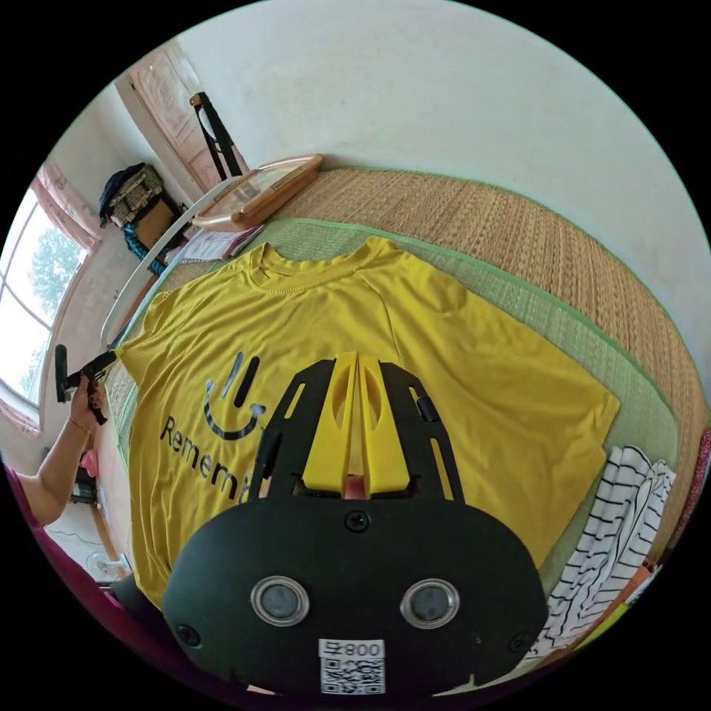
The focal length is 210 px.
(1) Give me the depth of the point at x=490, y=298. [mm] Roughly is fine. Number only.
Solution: 222
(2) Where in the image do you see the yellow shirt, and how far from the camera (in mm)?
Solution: x=414, y=348, 211 millimetres
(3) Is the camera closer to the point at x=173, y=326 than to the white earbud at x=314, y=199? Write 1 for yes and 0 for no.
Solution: not in the image
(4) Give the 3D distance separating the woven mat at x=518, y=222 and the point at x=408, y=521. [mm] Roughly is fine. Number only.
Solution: 446
